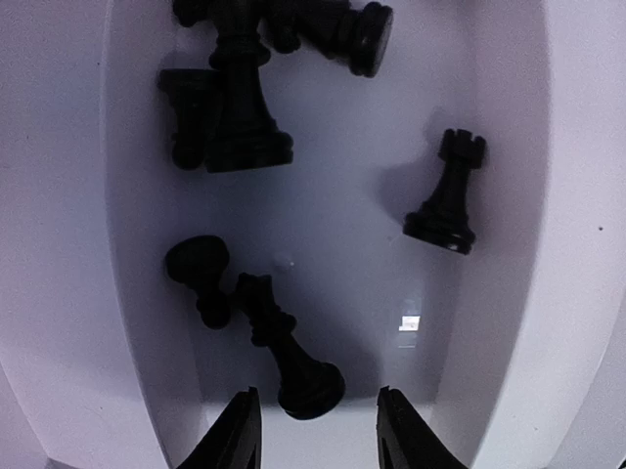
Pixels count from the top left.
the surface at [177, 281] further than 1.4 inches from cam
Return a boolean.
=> true
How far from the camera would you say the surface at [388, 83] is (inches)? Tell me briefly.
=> It's 3.0 inches away.
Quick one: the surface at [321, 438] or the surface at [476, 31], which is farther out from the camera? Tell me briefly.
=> Looks like the surface at [321, 438].
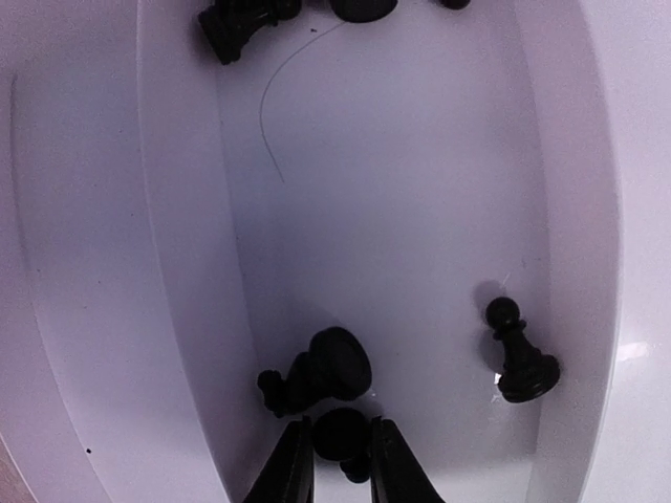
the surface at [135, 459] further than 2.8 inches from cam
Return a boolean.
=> true
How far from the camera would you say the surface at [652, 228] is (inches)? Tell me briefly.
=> It's 2.9 inches away.
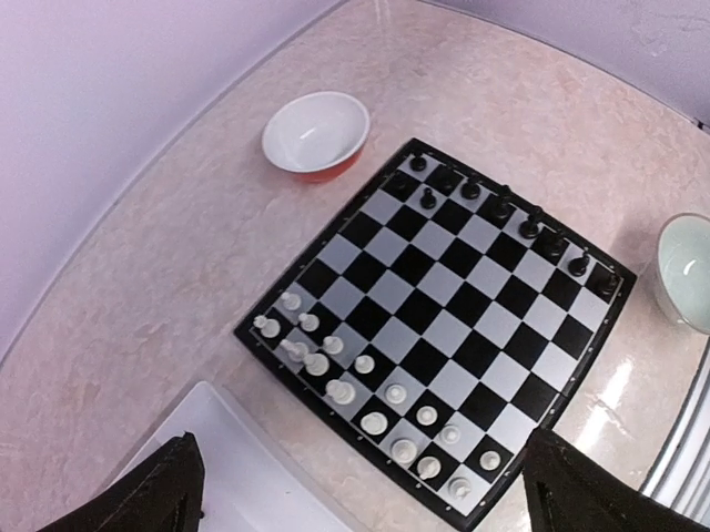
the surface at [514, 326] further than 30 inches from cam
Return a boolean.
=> false
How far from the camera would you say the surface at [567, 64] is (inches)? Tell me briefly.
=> It's 18.0 inches away.
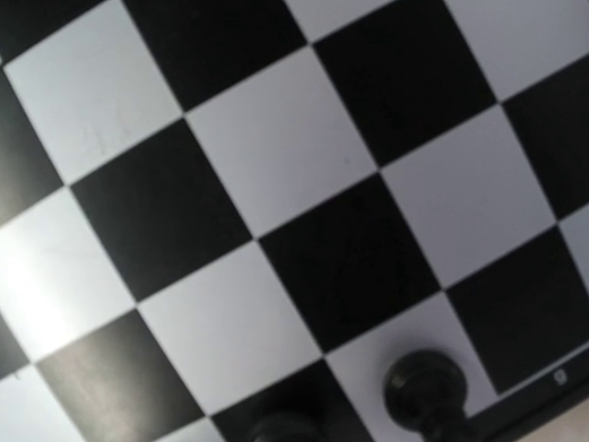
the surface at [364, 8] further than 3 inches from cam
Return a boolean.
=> true
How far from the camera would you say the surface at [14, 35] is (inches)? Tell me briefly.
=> It's 4.8 inches away.
